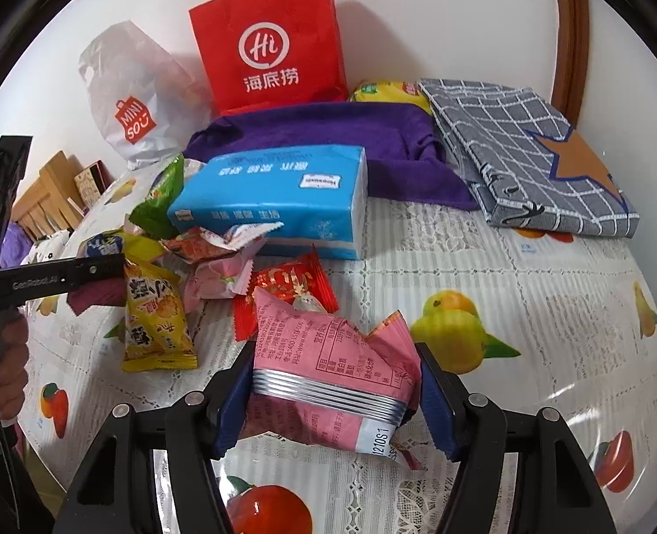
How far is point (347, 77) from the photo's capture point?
1.397ft

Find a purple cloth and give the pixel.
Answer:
(331, 134)

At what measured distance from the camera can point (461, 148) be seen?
0.248 m

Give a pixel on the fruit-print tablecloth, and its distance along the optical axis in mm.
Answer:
[527, 286], 166 mm

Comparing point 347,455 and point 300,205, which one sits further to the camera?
point 300,205

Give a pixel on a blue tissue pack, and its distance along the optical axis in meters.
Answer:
(275,199), 0.172 meters

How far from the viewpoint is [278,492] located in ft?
0.346

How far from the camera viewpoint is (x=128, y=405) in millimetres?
61

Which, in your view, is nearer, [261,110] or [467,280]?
[467,280]

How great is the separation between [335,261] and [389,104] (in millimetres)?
296

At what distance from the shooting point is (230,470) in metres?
0.114

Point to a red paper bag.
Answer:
(270, 47)

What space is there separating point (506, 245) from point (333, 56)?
34.9cm

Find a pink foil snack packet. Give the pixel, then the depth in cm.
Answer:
[327,364], 8.7 cm

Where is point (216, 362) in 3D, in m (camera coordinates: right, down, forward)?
(-0.075, 0.063, 0.159)

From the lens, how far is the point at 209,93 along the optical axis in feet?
1.327

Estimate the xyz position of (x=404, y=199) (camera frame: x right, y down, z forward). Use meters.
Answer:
(0.071, -0.064, 0.241)

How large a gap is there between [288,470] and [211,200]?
188 millimetres

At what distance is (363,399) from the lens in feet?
0.269

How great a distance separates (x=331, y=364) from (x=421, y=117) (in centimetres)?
34.0

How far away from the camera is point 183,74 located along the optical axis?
34.9cm

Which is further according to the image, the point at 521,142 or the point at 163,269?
the point at 521,142
